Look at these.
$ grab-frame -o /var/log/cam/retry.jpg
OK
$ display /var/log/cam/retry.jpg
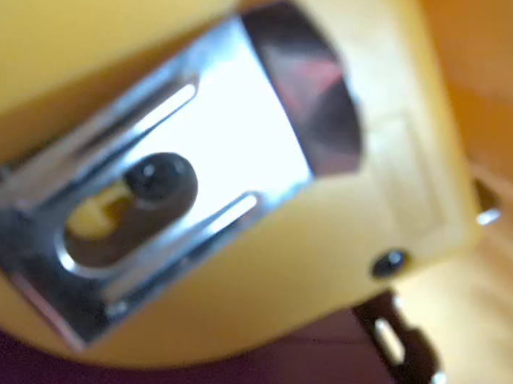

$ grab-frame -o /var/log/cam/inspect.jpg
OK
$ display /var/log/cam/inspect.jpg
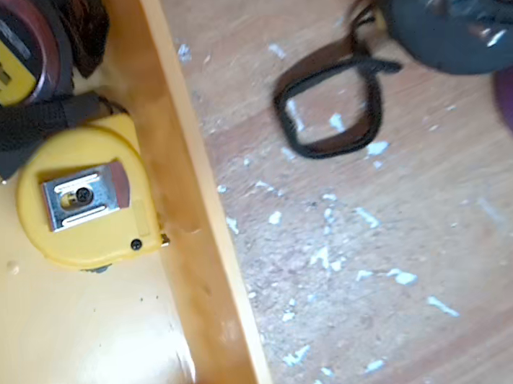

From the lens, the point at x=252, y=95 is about 232 mm away.
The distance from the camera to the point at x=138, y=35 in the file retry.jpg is 41 mm.
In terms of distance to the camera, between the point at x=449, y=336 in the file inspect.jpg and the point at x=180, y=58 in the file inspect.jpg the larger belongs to the point at x=449, y=336 in the file inspect.jpg.
